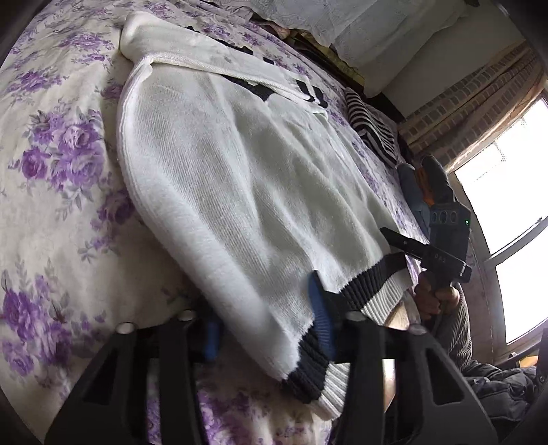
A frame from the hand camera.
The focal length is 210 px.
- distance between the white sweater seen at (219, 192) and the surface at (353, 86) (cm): 99.0
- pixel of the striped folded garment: (373, 134)
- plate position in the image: Not visible
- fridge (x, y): Not in frame
